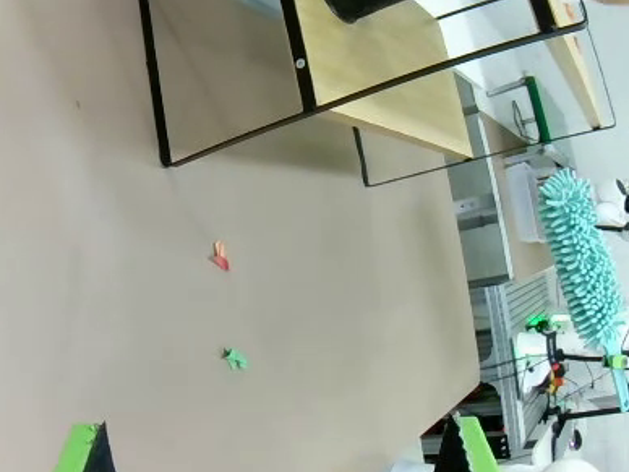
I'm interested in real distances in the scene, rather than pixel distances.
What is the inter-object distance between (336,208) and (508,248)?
1.35 meters

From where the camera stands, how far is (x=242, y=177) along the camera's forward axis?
59.4 cm

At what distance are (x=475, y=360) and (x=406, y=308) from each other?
338 millimetres

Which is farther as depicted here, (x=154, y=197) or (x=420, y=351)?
(x=420, y=351)

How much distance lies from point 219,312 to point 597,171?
11.625 ft

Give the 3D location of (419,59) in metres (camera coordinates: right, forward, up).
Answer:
(0.124, 0.655, 0.204)

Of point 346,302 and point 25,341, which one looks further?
point 346,302

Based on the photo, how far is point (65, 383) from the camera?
0.37 metres

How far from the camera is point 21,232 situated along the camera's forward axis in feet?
1.20

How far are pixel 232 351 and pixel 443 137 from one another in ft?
1.12

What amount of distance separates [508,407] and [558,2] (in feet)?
6.20

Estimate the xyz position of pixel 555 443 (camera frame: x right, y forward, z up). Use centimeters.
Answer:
(104.8, 226.0, -86.0)

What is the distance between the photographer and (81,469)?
10.8 cm

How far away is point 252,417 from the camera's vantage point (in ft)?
1.75

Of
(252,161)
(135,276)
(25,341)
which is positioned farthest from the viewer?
(252,161)

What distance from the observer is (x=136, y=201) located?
46.6 centimetres

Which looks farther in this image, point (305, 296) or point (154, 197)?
point (305, 296)

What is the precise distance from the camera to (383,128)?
518mm

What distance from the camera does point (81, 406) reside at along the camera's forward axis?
0.38m

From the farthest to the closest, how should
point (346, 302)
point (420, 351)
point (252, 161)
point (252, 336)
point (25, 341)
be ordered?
point (420, 351), point (346, 302), point (252, 161), point (252, 336), point (25, 341)

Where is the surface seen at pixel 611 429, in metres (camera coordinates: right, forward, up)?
(2.037, 3.464, -1.250)

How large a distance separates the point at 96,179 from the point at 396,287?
53.6cm

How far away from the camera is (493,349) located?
2.05 meters
